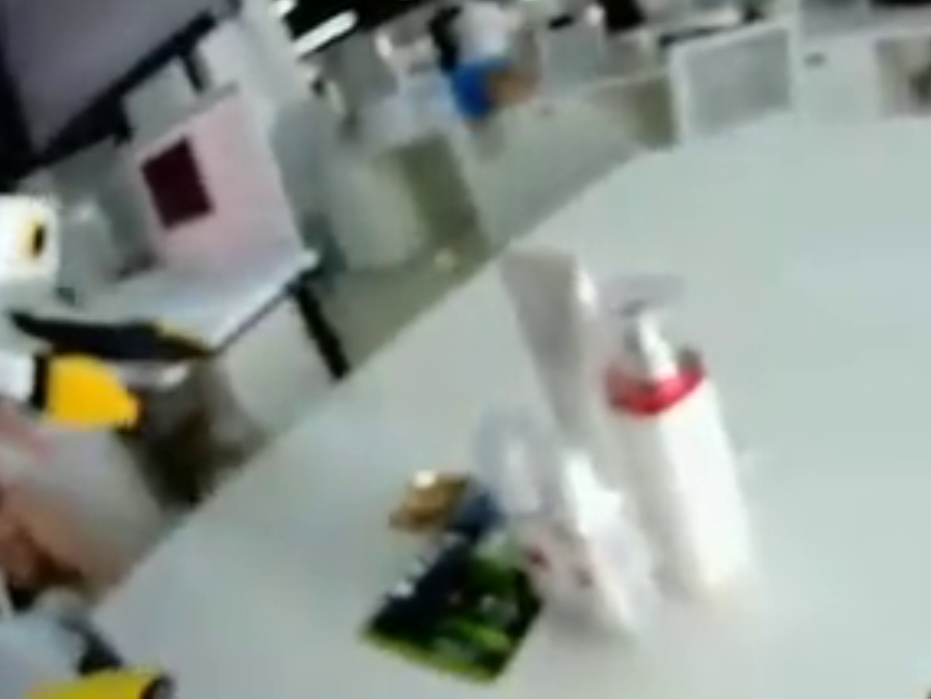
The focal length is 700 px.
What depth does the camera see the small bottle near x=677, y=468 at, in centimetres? 30.2 cm.
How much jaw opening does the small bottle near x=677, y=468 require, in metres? 0.049 m.
